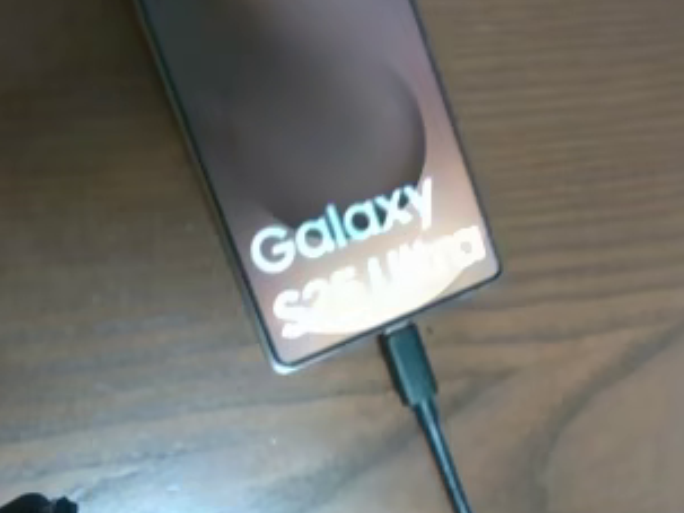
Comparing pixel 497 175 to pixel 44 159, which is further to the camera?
pixel 497 175

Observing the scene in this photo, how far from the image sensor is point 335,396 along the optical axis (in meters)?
0.22

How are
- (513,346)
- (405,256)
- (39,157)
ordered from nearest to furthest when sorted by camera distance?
1. (39,157)
2. (405,256)
3. (513,346)

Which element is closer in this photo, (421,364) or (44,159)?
(44,159)

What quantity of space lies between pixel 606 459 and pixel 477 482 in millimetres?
51

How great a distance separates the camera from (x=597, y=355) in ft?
0.82

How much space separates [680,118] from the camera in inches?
10.47

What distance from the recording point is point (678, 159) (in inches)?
10.42

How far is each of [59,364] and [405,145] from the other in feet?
0.37

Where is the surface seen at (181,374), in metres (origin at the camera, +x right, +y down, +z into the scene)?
(-0.044, 0.032, 0.204)

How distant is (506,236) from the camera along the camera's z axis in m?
0.24

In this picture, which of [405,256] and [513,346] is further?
[513,346]

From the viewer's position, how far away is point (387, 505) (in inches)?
8.72

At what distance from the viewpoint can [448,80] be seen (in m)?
0.23

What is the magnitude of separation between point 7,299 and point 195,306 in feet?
0.15

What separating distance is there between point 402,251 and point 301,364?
0.144 feet

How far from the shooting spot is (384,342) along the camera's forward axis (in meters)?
0.22

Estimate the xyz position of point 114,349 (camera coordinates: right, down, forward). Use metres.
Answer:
(-0.060, 0.025, 0.199)

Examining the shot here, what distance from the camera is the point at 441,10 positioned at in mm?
235

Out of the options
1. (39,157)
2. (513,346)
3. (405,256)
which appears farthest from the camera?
(513,346)

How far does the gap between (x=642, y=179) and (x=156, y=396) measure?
0.18 m

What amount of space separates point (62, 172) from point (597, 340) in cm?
17.7

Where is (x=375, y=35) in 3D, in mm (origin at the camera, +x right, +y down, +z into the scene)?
(10, -64, 216)
